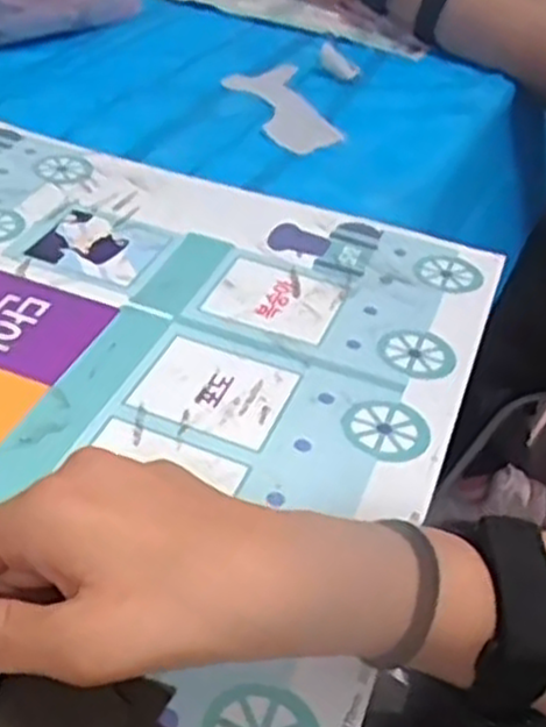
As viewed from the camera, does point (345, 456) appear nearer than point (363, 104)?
Yes

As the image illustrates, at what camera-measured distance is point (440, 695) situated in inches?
11.34

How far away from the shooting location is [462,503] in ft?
3.843

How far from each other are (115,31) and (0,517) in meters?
0.618

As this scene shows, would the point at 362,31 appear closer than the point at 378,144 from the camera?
No

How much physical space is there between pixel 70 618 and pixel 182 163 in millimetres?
427

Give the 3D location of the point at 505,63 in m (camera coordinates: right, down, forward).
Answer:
(0.202, -0.263, 0.790)

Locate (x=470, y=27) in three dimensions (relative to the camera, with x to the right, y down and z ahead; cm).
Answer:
(17.1, -29.4, 78.4)

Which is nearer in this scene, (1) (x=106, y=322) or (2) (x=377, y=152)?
(1) (x=106, y=322)

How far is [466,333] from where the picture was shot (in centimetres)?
47.1

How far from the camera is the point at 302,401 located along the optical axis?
0.422 meters

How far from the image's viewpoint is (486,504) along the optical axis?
3.816 ft

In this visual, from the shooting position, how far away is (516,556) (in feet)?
0.930

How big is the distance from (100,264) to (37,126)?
0.184m

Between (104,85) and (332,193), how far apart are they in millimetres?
226

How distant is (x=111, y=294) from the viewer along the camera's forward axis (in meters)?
0.474

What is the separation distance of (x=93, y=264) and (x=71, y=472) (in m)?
0.240

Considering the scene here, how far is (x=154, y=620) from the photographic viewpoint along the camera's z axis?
0.245 metres

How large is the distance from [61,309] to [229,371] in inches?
3.96

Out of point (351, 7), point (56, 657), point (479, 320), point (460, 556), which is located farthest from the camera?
point (351, 7)

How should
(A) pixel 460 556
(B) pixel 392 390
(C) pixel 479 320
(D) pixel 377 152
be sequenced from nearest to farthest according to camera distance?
(A) pixel 460 556 → (B) pixel 392 390 → (C) pixel 479 320 → (D) pixel 377 152

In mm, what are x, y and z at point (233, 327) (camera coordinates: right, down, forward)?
(-22, -19, 463)

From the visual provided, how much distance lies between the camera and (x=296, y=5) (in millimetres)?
855
